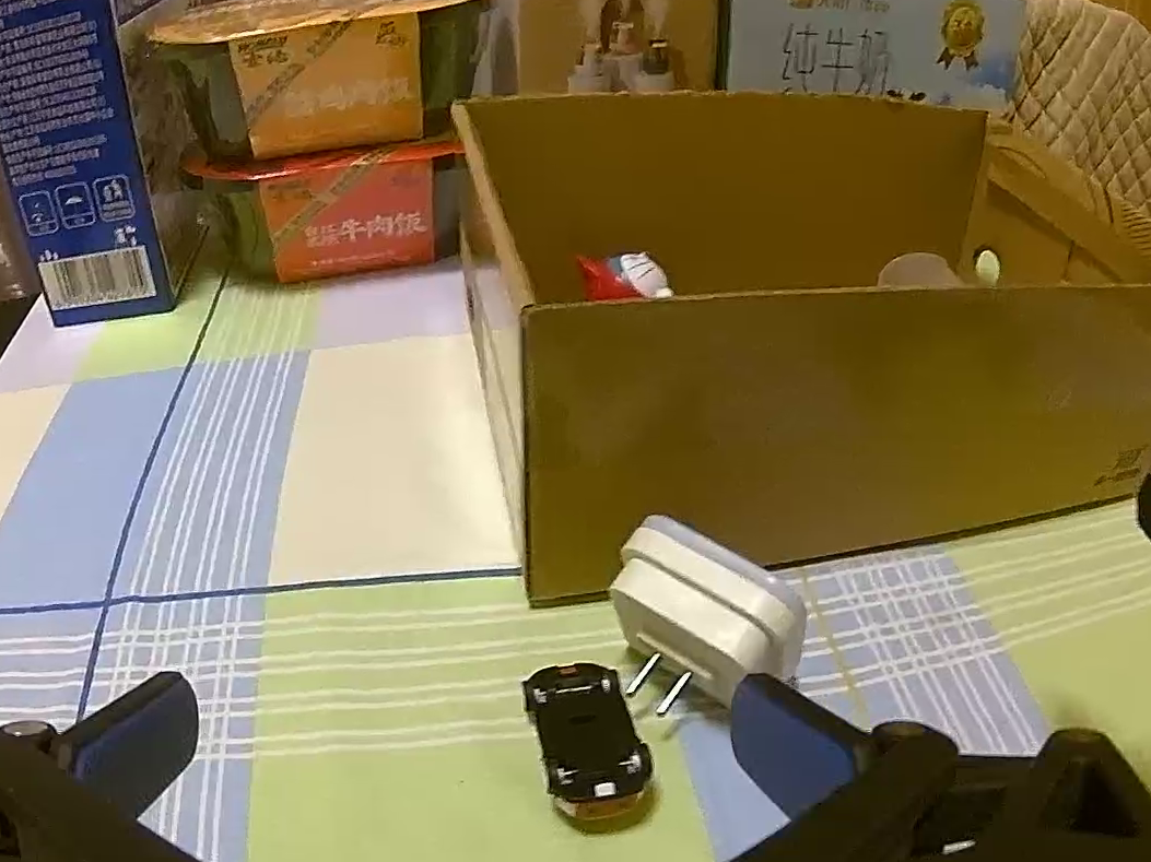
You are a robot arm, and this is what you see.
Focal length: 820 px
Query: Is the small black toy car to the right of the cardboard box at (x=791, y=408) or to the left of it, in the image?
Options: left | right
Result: left
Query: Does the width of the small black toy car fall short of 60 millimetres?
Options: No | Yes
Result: Yes
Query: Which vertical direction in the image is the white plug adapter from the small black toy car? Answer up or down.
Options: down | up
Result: up
